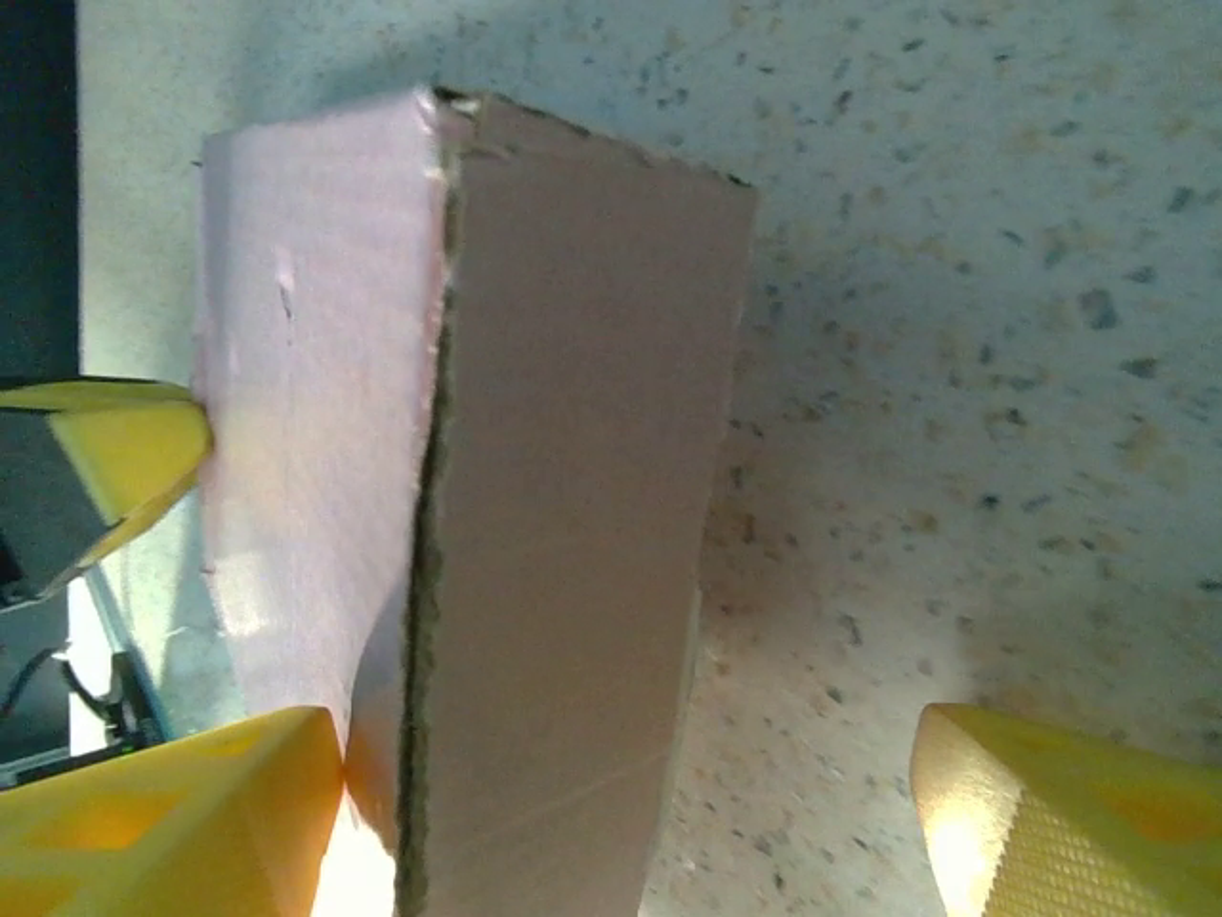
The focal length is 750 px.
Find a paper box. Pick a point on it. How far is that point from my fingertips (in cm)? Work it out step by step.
Where the fingertips would meet: pixel (624, 744), depth ~ 9.3 cm
Paper box: pixel (468, 310), depth ~ 6.3 cm
Ahead = object depth - fingertip depth = 6.3 - 9.3 = -3.0 cm
Right of the fingertips ~ -1.4 cm
Down from the fingertips ~ -4.8 cm
Straight-line distance = sqrt(ahead**2 + right**2 + down**2) = sqrt((-3.0)**2 + (-1.4)**2 + (-4.8)**2) = 5.8 cm
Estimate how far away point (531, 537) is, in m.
0.074
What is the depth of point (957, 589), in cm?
9.6
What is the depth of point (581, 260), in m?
0.069
